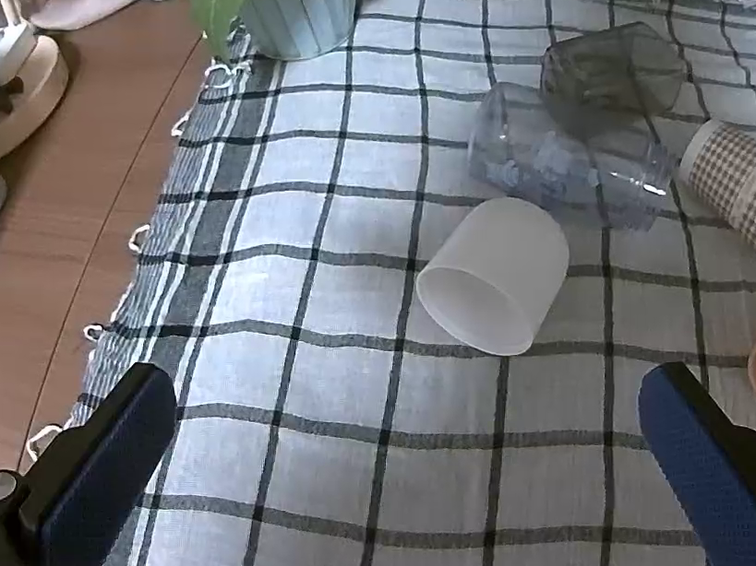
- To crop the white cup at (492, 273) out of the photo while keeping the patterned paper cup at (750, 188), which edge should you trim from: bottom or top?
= bottom
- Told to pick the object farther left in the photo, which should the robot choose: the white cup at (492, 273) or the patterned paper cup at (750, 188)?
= the white cup
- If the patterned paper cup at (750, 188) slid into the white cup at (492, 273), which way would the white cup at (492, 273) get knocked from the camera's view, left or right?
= left
